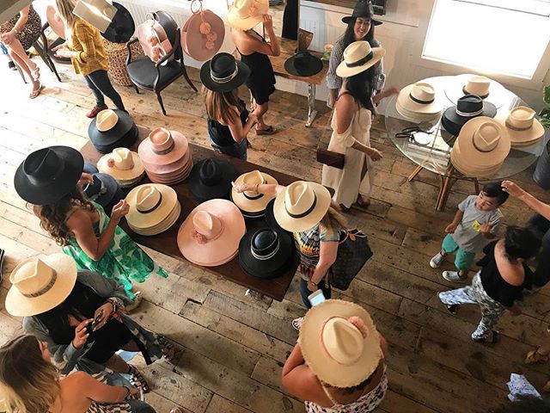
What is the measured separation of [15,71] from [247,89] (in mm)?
3075

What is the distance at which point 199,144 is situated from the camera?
468 cm

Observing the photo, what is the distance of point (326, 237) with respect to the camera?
2.39 meters

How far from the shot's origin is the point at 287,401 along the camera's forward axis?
3033mm

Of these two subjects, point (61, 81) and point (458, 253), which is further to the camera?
point (61, 81)

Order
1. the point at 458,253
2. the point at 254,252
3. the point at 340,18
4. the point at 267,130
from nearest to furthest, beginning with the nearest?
the point at 254,252 → the point at 458,253 → the point at 340,18 → the point at 267,130

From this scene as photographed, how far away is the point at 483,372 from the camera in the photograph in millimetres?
3055

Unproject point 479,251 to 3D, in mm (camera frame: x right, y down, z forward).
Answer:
(1518, 334, 3174)

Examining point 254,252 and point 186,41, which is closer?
point 254,252

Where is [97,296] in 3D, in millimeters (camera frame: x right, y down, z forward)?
(-1008, 510, 2434)

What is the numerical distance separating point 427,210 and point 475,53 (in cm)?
148

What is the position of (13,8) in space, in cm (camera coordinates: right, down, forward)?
(-66, -50, 108)

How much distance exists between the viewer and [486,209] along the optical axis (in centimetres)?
281

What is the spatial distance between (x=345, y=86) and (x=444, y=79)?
43.1 inches

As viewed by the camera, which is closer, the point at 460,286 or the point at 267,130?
the point at 460,286

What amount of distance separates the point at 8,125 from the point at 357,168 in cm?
417

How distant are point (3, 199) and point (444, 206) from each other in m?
4.35

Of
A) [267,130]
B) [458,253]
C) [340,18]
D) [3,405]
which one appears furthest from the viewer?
[267,130]

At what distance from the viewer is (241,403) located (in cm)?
304

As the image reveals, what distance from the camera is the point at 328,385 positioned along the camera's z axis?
1936mm

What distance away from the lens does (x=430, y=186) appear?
13.6 feet

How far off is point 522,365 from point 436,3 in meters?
2.91

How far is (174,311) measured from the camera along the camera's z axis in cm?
351
